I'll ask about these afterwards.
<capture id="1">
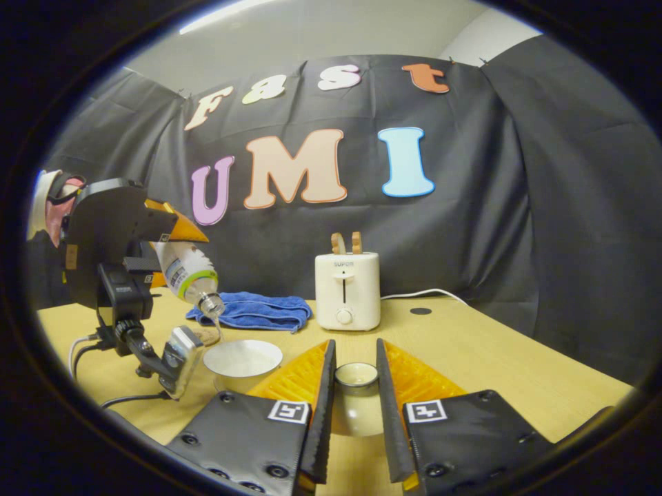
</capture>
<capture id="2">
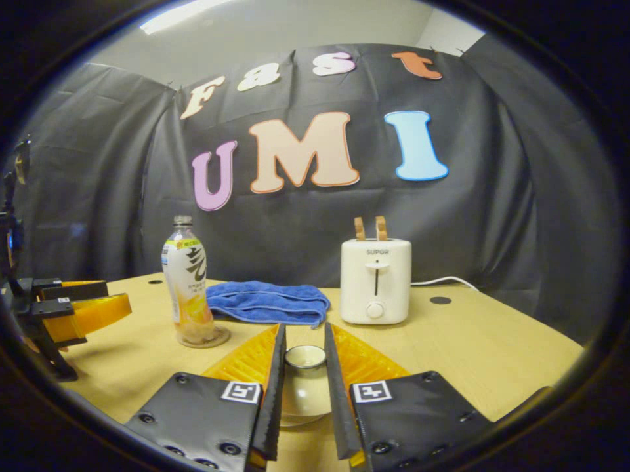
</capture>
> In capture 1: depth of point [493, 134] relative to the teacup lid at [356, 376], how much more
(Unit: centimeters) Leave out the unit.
42.6
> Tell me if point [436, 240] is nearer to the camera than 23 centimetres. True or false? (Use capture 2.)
False.
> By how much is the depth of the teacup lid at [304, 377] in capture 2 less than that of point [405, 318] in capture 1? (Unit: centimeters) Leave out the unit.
37.5
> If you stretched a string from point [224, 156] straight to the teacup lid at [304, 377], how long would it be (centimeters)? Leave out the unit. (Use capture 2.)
87.3
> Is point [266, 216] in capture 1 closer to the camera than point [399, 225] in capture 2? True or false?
False.
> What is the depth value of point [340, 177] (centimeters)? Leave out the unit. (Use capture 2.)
66.2
